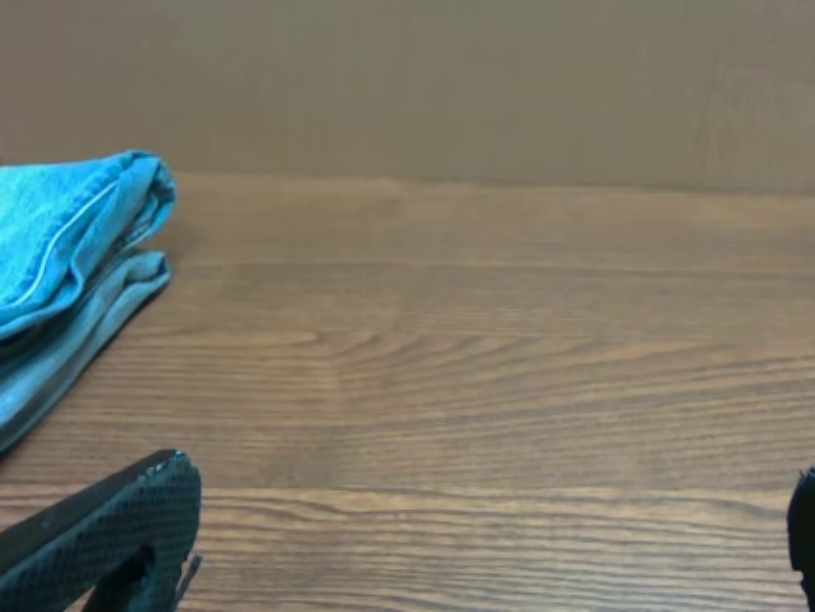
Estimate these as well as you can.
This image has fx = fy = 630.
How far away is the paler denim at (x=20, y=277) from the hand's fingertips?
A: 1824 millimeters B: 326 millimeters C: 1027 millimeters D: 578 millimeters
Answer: B: 326 millimeters
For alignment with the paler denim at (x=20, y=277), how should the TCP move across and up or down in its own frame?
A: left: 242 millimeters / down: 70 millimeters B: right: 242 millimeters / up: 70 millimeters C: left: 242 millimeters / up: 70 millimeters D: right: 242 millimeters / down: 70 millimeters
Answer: A: left: 242 millimeters / down: 70 millimeters
